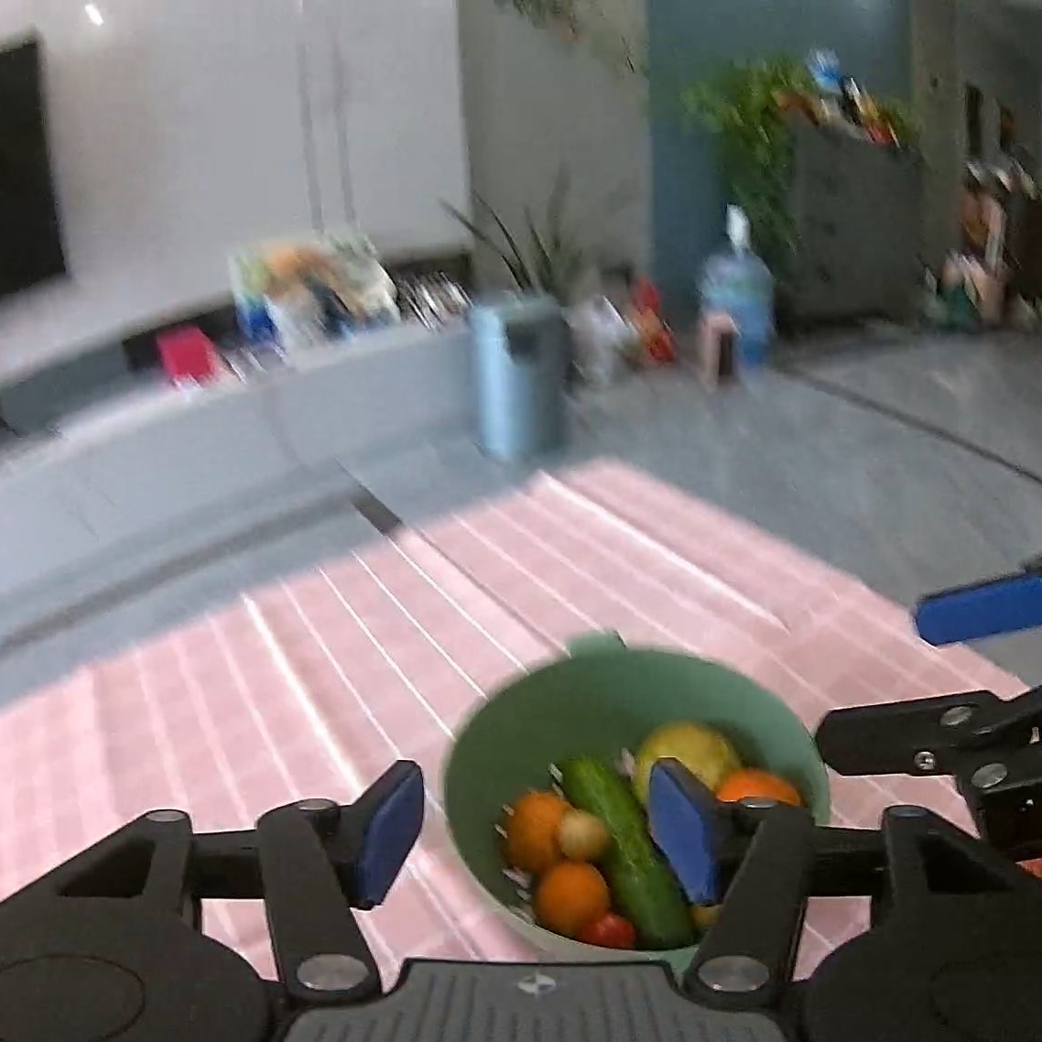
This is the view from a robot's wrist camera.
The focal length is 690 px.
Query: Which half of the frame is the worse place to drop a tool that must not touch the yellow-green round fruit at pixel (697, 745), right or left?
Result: Right
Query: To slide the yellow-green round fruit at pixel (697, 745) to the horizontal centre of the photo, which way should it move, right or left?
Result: Left
